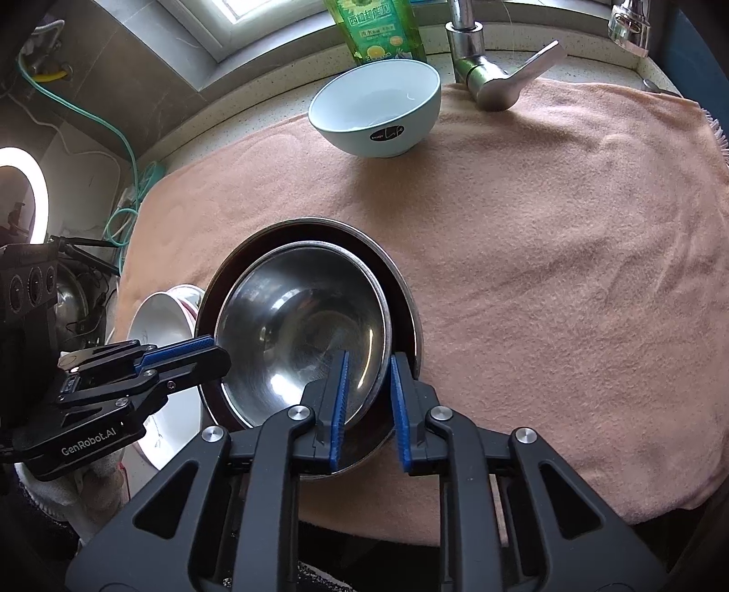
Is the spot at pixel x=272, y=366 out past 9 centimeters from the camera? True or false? true
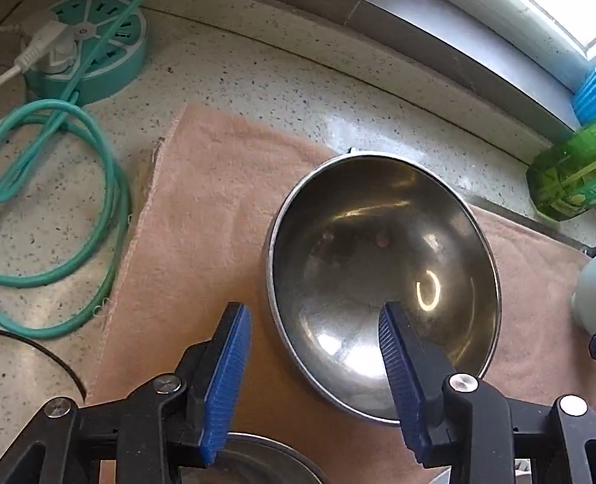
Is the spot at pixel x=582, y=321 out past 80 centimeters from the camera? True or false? false
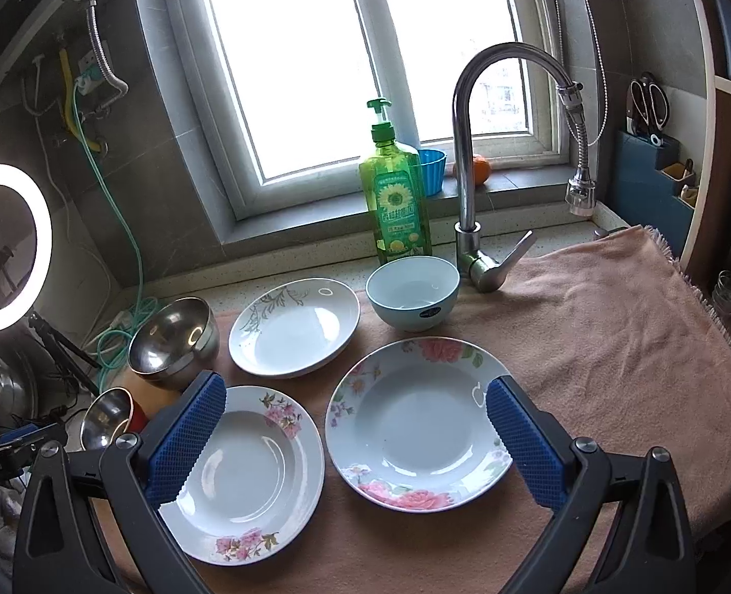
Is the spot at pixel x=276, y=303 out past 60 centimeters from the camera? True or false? false
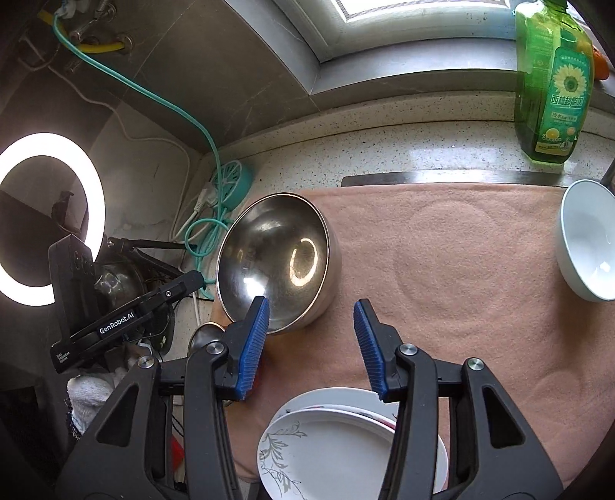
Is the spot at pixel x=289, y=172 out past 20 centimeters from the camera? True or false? true
